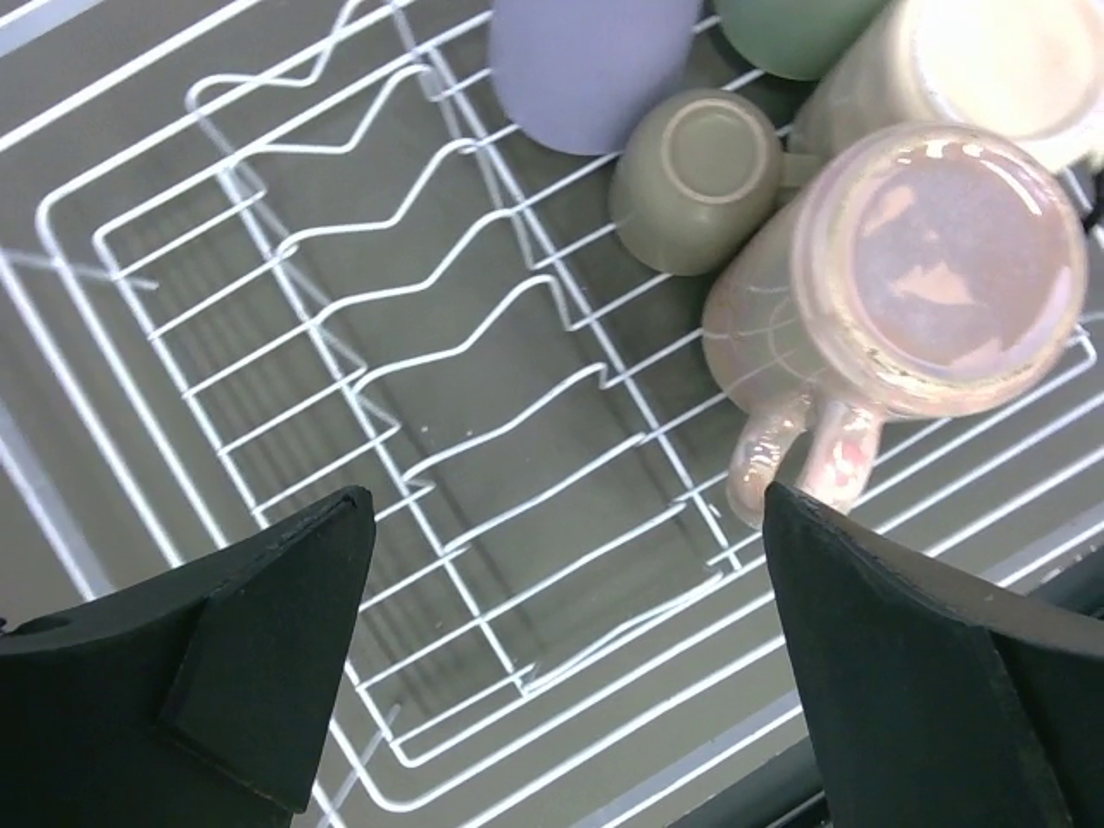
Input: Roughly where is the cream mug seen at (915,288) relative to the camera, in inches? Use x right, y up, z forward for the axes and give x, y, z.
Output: [3.8, 1.4, 7.2]
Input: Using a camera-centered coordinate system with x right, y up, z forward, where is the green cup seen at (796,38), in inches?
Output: [3.9, 6.2, 11.0]
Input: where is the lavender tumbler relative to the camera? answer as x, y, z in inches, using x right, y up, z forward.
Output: [0.3, 4.9, 9.4]
